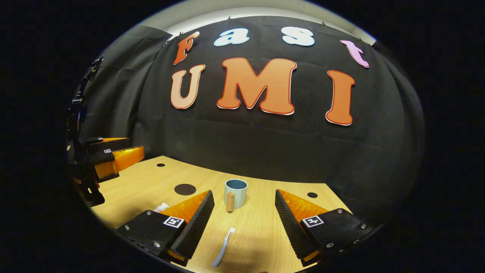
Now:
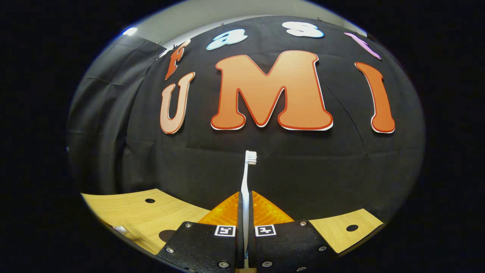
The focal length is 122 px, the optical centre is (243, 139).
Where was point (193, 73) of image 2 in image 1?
[203, 65]
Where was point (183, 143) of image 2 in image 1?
[193, 116]
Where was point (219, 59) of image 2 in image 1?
[225, 58]
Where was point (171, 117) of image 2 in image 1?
[183, 96]
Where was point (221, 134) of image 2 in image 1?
[223, 111]
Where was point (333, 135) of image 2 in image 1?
[294, 119]
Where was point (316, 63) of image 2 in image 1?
[294, 70]
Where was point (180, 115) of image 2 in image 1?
[192, 96]
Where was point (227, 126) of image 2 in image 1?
[228, 106]
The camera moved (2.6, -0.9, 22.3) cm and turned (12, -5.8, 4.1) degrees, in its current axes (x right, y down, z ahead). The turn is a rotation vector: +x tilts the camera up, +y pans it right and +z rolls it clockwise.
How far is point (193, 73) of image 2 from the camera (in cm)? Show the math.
In image 1: (203, 65)
Lens distortion: too large to triangulate
Depth by eye ~ 43.6 cm
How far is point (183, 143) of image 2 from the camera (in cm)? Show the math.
In image 1: (193, 116)
Lens distortion: too large to triangulate
Depth by eye ~ 45.5 cm
